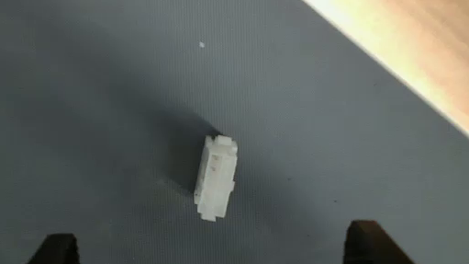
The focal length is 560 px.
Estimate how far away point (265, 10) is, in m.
0.213
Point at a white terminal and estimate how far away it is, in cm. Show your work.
Position in the image: (217, 178)
Opposite edges: (207, 219), (225, 136)
Apparent size = sqrt((225 - 207)**2 + (219 - 136)**2) = 85 px
Real size ~ 3.2 cm
Distance from the camera = focal length * real size / apparent size = 560 * 3.2 / 85 = 21.1 cm
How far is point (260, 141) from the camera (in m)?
0.219
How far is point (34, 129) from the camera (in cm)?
22.3
